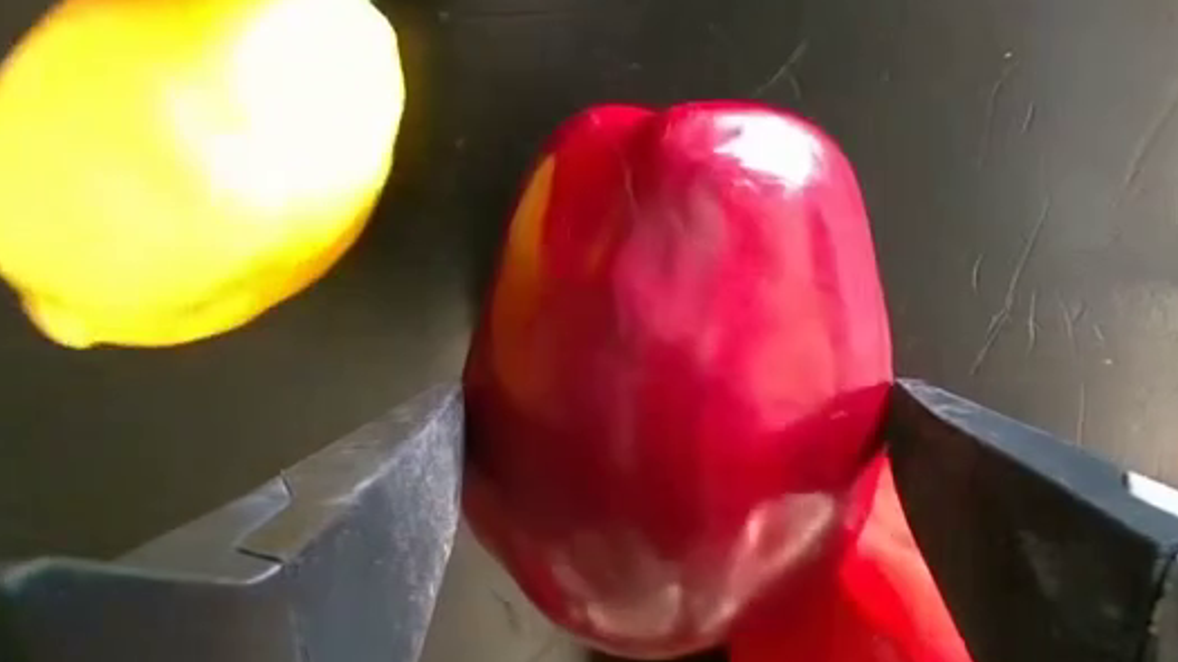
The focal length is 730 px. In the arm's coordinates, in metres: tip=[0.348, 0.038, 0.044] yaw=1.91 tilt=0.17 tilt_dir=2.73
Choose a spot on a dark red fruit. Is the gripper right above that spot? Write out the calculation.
Dark red fruit: pixel (672, 378)
Going straight down, the gripper lands at: (691, 413)
Gap right in the image ≈ -0.004 m
Gap up in the image ≈ 0.009 m
Image right, in the arm's axes = (cos(yaw), sin(yaw)) = (cos(1.91), sin(1.91)) = (-0.333, 0.943)
Image up, in the arm's axes = (-sin(yaw), cos(yaw)) = (-0.943, -0.333)
Move = gap right * image right + gap up * image up = -0.004 * (-0.333, 0.943) + 0.009 * (-0.943, -0.333) = (-0.007, -0.007) m
Target = tip + move = (0.348, 0.038) + (-0.007, -0.007) = (0.341, 0.031) m
Distance to move = sqrt((-0.007)^2 + (-0.007)^2) = 0.010 m
Lined up (within 0.02 m)? 0.010 < 0.02, so yes
